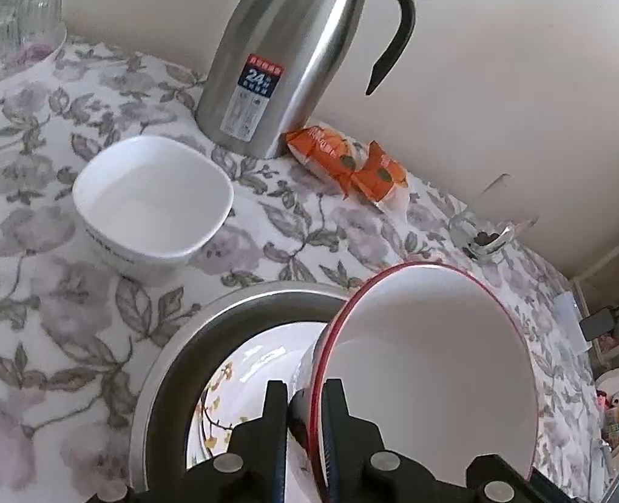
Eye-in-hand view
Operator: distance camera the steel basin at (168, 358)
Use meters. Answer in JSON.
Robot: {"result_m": 0.183}
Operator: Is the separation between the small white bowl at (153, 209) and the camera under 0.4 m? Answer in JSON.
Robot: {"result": true}
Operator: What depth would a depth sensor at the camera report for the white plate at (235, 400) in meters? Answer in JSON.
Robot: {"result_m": 0.205}
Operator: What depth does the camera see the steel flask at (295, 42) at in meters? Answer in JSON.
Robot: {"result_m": 0.311}
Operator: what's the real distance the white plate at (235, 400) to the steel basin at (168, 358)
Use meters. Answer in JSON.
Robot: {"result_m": 0.050}
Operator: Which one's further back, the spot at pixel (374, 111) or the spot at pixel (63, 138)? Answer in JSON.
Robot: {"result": "spot at pixel (374, 111)"}
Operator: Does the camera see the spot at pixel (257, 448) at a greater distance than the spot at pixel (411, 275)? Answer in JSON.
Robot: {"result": false}
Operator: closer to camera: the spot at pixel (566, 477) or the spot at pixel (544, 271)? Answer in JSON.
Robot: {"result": "spot at pixel (566, 477)"}
